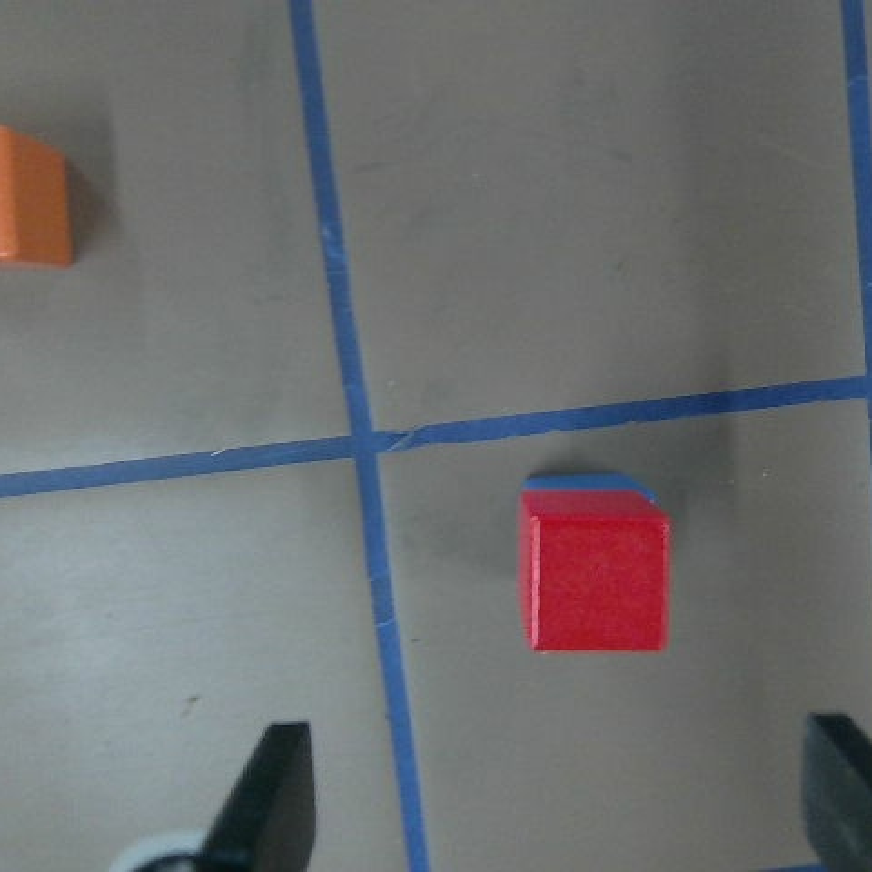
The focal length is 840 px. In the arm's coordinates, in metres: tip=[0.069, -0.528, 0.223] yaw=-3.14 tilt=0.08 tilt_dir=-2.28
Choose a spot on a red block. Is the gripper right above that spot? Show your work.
Red block: pixel (593, 545)
Spot straight below the gripper: (494, 535)
Gap right in the image ≈ 0.030 m
Gap up in the image ≈ 0.011 m
Image right, in the arm's axes = (cos(yaw), sin(yaw)) = (cos(-3.14), sin(-3.14)) = (-1.000, -0.002)
Image up, in the arm's axes = (-sin(yaw), cos(yaw)) = (0.002, -1.000)
Move = gap right * image right + gap up * image up = 0.030 * (-1.000, -0.002) + 0.011 * (0.002, -1.000) = (-0.030, -0.011) m
Goal = tip + move = (0.069, -0.528) + (-0.030, -0.011) = (0.039, -0.539) m
Length of the move = sqrt((-0.030)^2 + (-0.011)^2) = 0.032 m
Lined up (within 0.02 m)? 0.032 >= 0.02, so no
